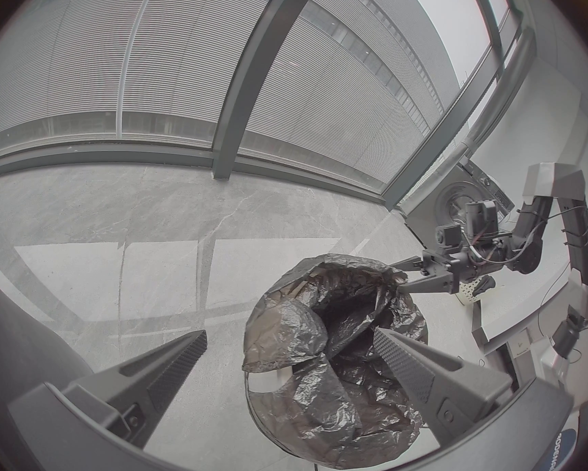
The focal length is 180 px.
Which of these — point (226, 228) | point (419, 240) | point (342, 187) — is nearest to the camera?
point (226, 228)

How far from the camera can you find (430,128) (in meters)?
1.077

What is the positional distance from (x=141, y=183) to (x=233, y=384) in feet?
2.046

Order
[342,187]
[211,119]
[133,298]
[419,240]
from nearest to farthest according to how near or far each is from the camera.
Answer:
[133,298]
[211,119]
[342,187]
[419,240]

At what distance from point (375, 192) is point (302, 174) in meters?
0.860

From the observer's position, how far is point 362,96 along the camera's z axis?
74.0 cm

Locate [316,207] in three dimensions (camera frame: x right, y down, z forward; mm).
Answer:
(111, -135, 858)

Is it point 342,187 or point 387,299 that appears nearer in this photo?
point 387,299

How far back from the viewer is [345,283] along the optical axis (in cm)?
21.2

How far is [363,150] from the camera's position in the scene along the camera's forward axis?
1.054m

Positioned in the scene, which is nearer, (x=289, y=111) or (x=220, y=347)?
(x=220, y=347)

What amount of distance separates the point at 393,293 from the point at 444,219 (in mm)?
1501

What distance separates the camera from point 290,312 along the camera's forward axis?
117mm

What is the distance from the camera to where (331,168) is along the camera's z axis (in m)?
1.083

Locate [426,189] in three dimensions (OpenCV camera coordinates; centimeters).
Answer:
(125.5, -44.7, 141.8)

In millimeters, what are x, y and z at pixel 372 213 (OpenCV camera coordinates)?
(563, -159, 1216)

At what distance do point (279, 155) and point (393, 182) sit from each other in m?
1.130

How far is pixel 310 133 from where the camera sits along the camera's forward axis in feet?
2.720

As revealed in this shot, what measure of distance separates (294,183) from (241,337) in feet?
2.603

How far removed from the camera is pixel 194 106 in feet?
1.725

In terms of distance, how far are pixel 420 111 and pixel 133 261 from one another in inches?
65.41

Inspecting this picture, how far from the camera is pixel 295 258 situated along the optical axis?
551mm

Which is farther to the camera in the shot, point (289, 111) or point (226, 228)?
point (289, 111)
